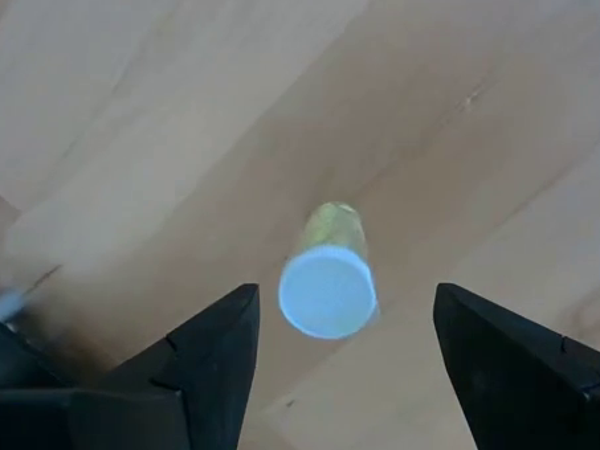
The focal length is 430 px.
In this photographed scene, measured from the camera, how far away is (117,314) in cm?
20.4

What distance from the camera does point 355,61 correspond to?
155 millimetres

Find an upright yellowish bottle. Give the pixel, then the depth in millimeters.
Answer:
(329, 282), 118 millimeters

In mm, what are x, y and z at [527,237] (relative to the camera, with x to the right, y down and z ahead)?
(91, 5, 169)

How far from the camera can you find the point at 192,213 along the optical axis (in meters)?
0.182

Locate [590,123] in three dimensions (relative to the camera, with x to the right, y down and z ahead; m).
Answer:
(0.105, -0.037, 0.153)

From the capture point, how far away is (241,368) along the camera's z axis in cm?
8.8

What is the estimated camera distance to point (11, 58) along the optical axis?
6.67 inches

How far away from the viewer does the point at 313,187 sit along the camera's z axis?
0.173 m

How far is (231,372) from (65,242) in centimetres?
14.8

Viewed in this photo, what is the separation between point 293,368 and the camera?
203mm

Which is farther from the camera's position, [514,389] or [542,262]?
[542,262]

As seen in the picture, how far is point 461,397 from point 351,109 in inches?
4.27

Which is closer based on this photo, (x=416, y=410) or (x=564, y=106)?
(x=564, y=106)

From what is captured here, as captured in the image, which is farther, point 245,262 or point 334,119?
point 245,262

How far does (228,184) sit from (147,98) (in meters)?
0.045

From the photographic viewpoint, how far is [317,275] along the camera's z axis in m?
0.118

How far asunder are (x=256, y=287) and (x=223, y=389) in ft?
0.102
